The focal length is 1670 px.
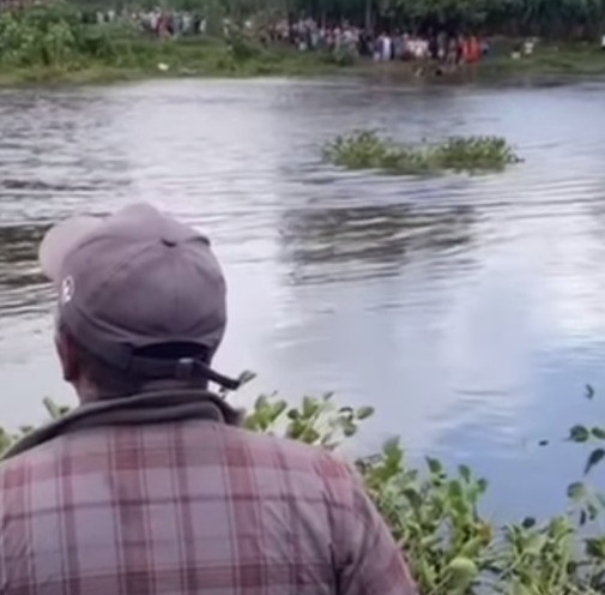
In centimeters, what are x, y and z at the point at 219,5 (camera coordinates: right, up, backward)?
(-225, 793, -4560)

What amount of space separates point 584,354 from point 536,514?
8.82 ft

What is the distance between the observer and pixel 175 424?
1.91 m

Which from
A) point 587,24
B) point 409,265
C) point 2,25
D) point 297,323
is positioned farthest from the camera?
point 587,24

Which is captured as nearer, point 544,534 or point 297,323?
point 544,534

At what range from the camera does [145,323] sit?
1.88 metres

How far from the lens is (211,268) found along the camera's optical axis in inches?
76.2

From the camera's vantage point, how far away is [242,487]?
6.18 feet

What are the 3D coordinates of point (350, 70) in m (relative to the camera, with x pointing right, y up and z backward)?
(1.17, 5.54, -40.87)

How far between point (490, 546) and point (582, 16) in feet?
137

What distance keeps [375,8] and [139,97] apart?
56.1 ft

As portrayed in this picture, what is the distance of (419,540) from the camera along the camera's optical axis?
17.9 feet

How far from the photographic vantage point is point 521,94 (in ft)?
105

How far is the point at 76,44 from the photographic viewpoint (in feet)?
123

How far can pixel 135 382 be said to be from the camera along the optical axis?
6.24 ft

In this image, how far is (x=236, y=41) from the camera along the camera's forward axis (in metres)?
41.5

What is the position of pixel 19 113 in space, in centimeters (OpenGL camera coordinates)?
(-442, 287, -2623)

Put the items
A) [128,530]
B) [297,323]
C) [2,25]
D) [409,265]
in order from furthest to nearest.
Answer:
[2,25] → [409,265] → [297,323] → [128,530]

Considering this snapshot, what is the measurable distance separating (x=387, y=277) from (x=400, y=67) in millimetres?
30603

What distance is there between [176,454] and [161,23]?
42.5 meters

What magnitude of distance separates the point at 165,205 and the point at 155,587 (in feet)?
44.5

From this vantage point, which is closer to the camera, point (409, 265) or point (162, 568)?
point (162, 568)

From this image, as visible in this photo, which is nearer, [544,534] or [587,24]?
[544,534]
